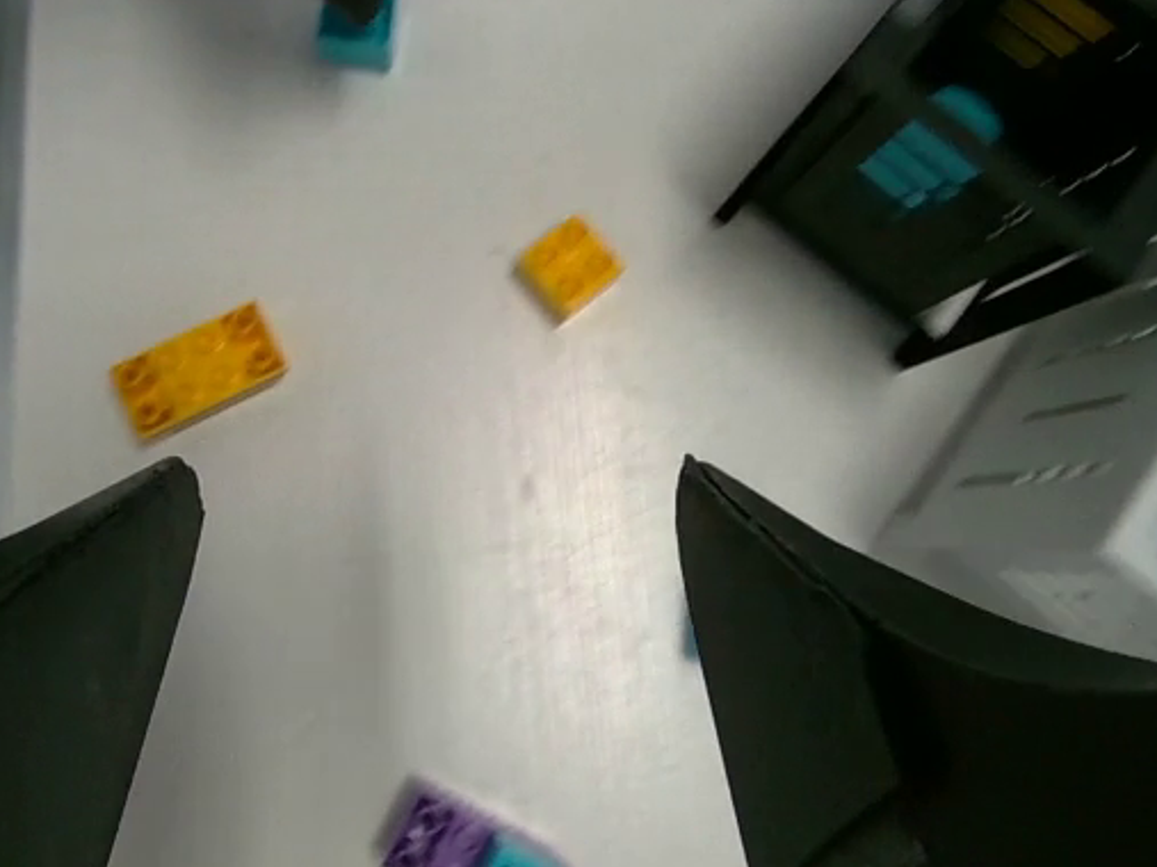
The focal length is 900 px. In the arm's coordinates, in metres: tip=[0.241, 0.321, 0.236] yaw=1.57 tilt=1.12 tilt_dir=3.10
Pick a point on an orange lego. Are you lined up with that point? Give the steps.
Orange lego: pixel (224, 359)
Where the gripper would land if lowered vertically: (409, 549)
Offset right in the image ≈ -0.075 m
Offset up in the image ≈ 0.071 m
Image right, in the arm's axes = (cos(yaw), sin(yaw)) = (cos(1.57), sin(1.57)) = (0.001, 1.000)
Image up, in the arm's axes = (-sin(yaw), cos(yaw)) = (-1.000, 0.001)
Move = offset right × image right + offset up × image up = -0.075 × (0.001, 1.000) + 0.071 × (-1.000, 0.001) = (-0.071, -0.075) m
New position = tip + move = (0.241, 0.321) + (-0.071, -0.075) = (0.170, 0.246) m
Length of the move = √((-0.071)² + (-0.075)²) = 0.103 m
Lined up (within 0.02 m)? 0.103 ≥ 0.02, so no
